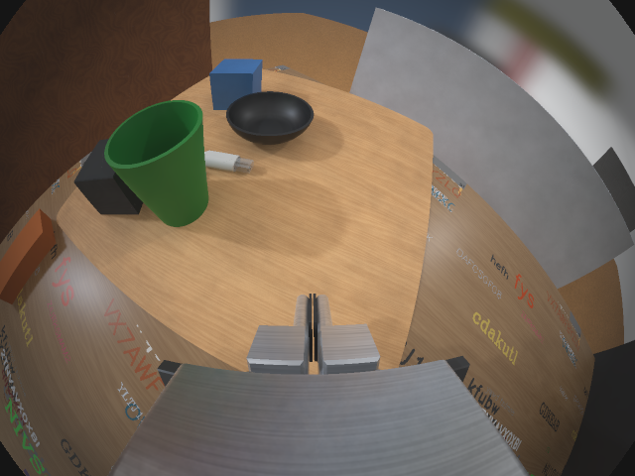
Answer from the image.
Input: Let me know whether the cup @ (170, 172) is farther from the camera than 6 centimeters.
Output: Yes.
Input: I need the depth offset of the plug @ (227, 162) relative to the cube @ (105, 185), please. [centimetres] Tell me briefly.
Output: It's 6.7 centimeters farther away.
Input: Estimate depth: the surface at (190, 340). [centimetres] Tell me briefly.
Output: That's 13.3 centimeters.
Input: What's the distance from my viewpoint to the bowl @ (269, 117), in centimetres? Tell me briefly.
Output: Its depth is about 24.8 centimeters.
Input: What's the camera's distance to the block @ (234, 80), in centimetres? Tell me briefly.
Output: I'd estimate 21.7 centimeters.
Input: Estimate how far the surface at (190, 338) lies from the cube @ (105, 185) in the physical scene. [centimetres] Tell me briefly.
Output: I get 13.6 centimeters.
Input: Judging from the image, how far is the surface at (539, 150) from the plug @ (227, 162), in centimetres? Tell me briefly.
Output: The distance is about 59.3 centimeters.
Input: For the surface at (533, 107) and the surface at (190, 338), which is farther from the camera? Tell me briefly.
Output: Probably the surface at (533, 107).
